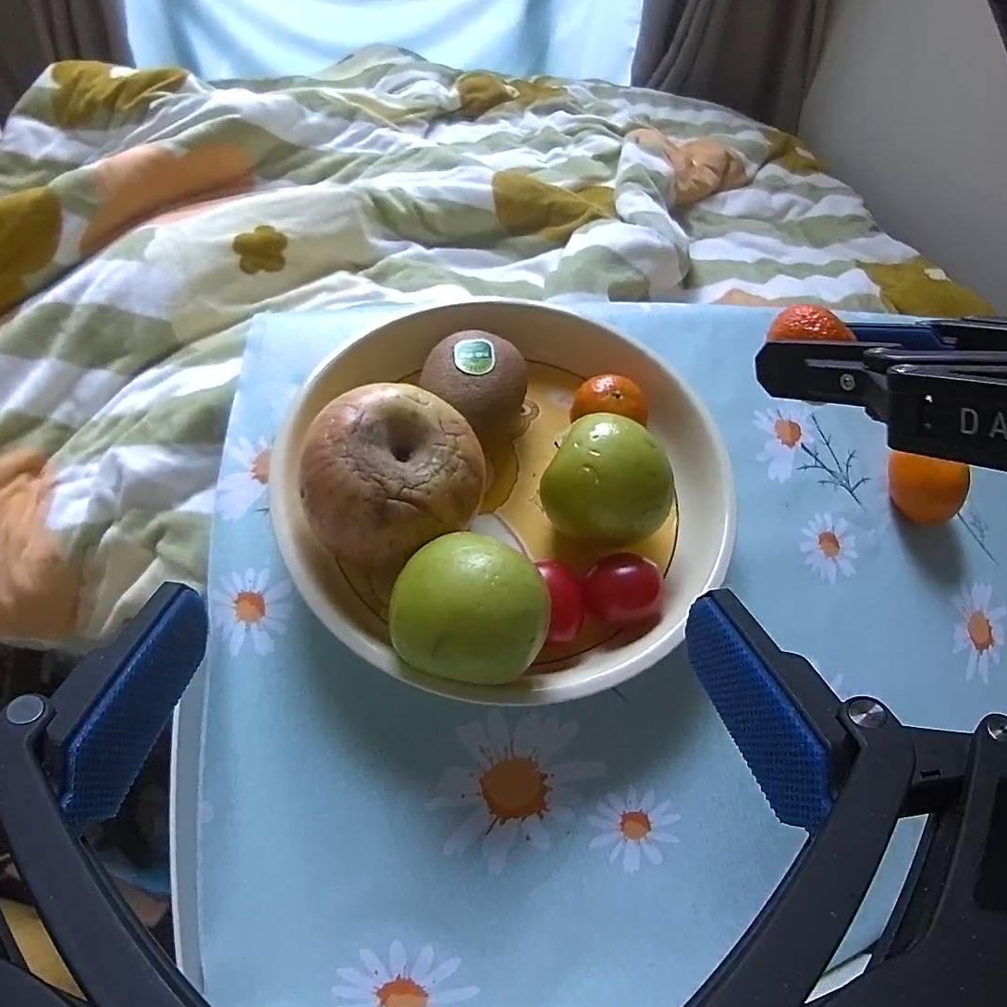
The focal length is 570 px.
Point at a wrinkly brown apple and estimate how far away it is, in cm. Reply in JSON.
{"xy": [394, 485], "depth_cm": 18.9}
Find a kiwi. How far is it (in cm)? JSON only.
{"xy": [474, 379], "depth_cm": 25.0}
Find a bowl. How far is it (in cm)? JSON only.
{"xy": [708, 453], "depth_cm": 24.1}
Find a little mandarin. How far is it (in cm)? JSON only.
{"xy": [608, 399], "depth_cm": 25.0}
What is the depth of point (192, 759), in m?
0.18
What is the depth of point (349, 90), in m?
0.89
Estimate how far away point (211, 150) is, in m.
0.67
